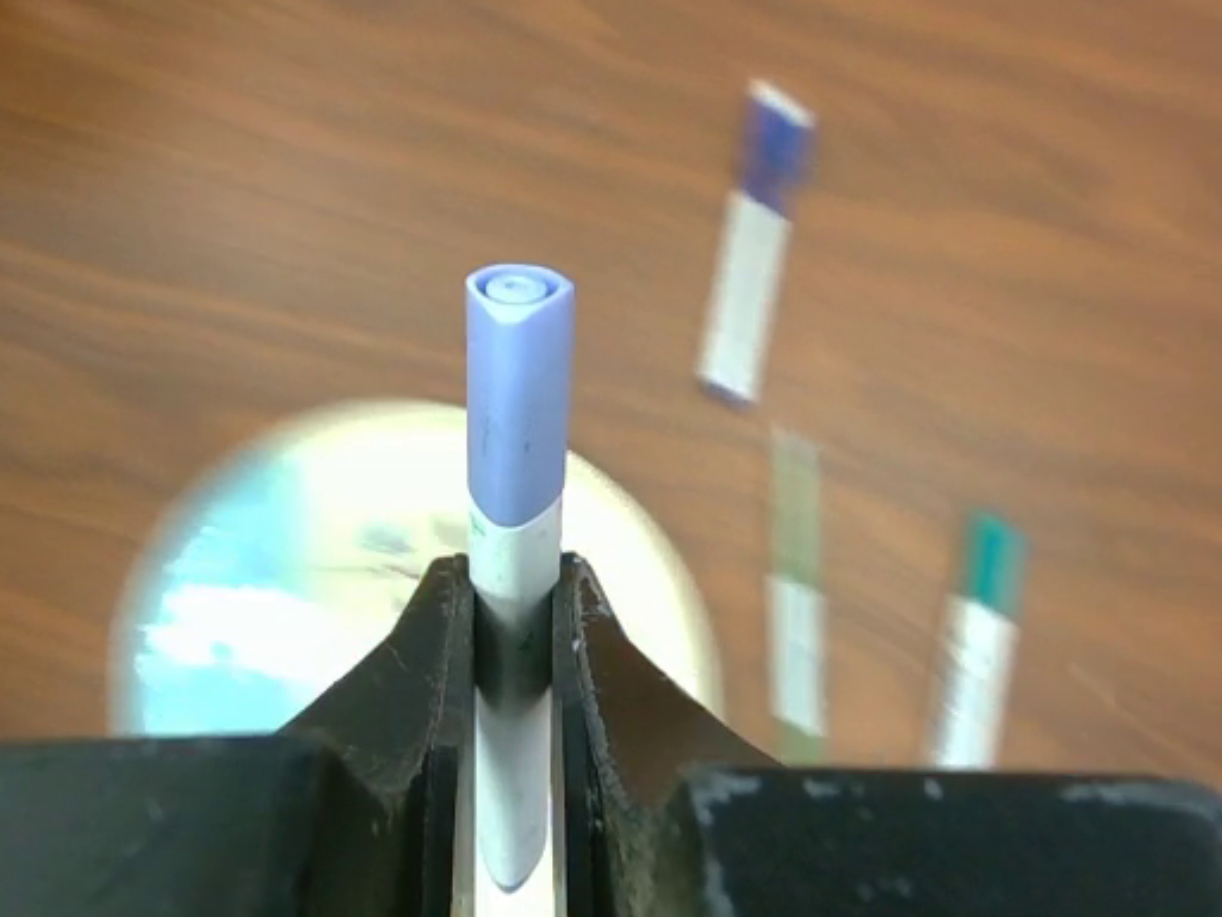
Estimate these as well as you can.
In this picture, how far from the camera is the small blue-purple pen cap at pixel [518, 306]?
10.2 cm
In this picture, how far from the camera is the round plate?
34.2 cm
How wide is the small blue-purple pen cap at pixel [518, 306] from the gripper's point of view?
1.2 cm
The small blue-purple pen cap at pixel [518, 306], length end to end?
3.2 cm
Tell me how far it is between the round plate at pixel [306, 539] and the small blue-purple pen cap at pixel [518, 306].
25.7 cm
